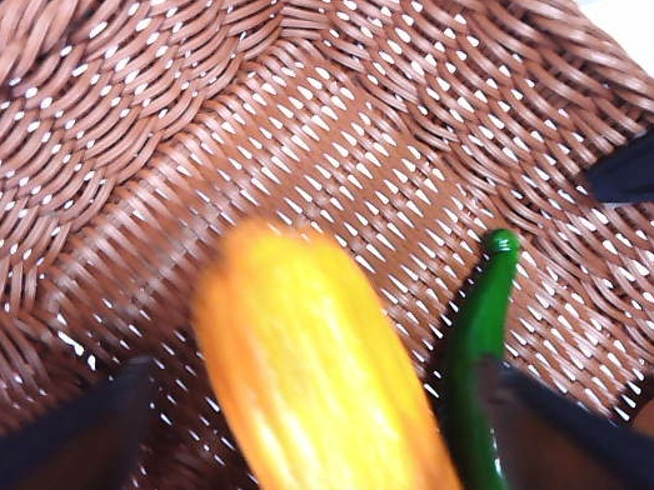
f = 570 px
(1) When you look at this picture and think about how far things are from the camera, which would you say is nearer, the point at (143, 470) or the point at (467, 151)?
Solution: the point at (143, 470)
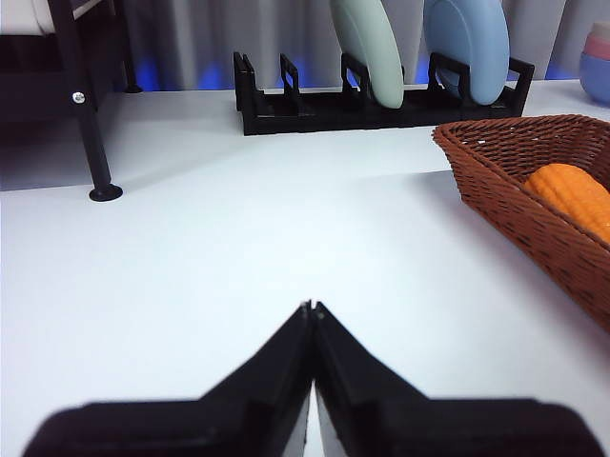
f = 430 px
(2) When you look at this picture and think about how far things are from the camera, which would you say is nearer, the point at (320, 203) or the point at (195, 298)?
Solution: the point at (195, 298)
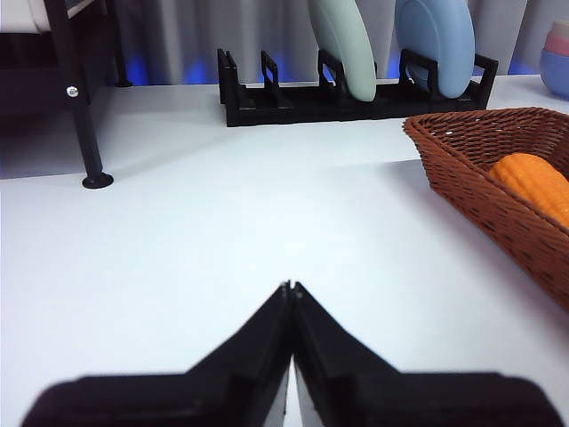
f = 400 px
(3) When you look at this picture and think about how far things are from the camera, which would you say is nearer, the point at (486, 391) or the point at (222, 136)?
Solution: the point at (486, 391)
